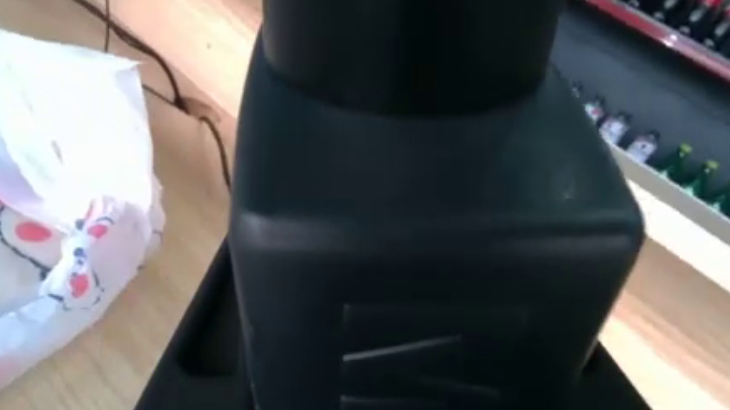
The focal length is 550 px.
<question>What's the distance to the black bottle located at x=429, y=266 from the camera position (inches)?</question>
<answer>In this image, the depth of the black bottle located at x=429, y=266 is roughly 2.0 inches.</answer>
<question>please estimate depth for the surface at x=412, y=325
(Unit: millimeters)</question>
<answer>Measured from the camera, the surface at x=412, y=325 is 56 millimeters away.</answer>
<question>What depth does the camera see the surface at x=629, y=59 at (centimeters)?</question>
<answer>Looking through the camera, the surface at x=629, y=59 is about 180.7 centimeters away.</answer>
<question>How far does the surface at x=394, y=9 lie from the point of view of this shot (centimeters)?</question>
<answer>The surface at x=394, y=9 has a depth from the camera of 5.2 centimeters.</answer>
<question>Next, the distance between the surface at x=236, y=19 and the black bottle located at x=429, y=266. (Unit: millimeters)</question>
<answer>The surface at x=236, y=19 and the black bottle located at x=429, y=266 are 513 millimeters apart.</answer>
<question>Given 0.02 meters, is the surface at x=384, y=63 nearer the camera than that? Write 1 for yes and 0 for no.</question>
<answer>0</answer>
